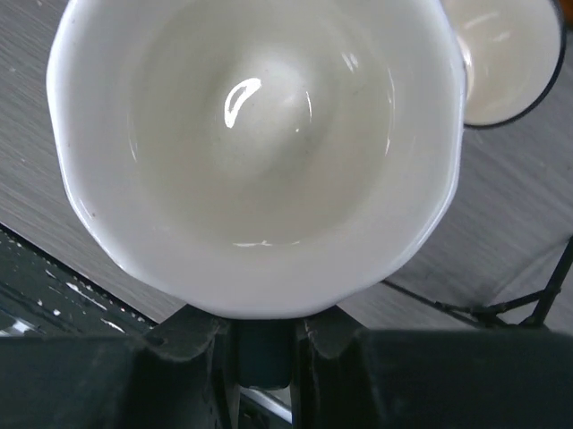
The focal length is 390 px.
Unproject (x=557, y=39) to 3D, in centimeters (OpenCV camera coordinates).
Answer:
(15.1, -9.7, 22.0)

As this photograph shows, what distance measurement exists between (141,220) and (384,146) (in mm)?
55

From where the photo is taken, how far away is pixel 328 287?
3.31 inches

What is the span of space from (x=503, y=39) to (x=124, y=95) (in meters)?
0.254

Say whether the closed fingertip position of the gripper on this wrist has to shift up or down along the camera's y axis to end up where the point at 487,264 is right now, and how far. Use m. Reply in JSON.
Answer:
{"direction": "down", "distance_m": 0.025}

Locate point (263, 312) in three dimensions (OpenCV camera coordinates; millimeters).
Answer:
(-5, 21, 84)

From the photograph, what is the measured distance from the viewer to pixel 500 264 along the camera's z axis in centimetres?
34.8

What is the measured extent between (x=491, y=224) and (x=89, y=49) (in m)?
0.349

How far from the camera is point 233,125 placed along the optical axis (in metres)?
0.102

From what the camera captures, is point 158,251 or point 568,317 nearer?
point 158,251

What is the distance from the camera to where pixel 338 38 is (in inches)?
3.32

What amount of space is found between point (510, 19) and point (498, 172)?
0.447ft

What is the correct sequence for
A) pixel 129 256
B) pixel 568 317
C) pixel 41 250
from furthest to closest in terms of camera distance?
pixel 568 317, pixel 41 250, pixel 129 256

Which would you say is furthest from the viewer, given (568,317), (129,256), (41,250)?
(568,317)

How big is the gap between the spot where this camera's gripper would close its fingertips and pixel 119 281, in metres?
0.234

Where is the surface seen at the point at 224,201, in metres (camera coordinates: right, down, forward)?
(-0.015, -0.003, 0.096)

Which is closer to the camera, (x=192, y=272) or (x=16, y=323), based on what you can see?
(x=192, y=272)

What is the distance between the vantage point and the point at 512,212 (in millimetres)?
341

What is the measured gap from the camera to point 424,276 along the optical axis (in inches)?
13.65

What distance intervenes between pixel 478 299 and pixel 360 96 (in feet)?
1.065

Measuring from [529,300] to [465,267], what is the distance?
55 mm

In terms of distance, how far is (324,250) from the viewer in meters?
0.087

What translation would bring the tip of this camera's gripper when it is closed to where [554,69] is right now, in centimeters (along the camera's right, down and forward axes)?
(16.0, -10.2, 7.5)

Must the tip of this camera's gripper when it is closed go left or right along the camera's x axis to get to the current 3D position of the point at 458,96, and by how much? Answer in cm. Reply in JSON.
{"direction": "right", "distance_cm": 4.0}

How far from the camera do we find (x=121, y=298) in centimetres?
10.4

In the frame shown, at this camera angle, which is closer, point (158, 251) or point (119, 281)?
point (158, 251)

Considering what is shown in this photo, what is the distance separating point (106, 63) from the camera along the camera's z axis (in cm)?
7.3
